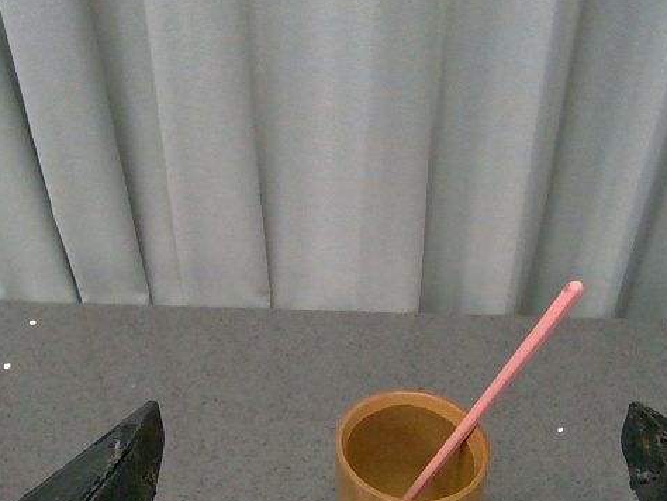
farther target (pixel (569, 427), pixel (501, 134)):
pixel (501, 134)
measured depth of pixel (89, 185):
571 mm
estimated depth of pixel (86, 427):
476 mm
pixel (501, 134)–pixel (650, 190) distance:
176 mm
